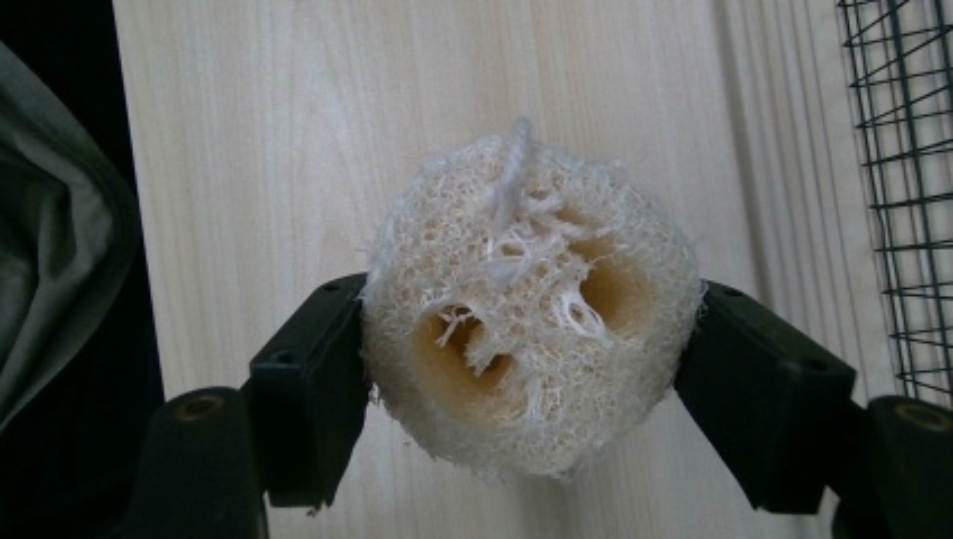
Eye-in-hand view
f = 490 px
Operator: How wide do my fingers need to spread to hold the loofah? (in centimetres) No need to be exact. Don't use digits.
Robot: Five centimetres.
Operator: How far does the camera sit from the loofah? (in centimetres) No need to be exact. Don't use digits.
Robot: Seven centimetres.
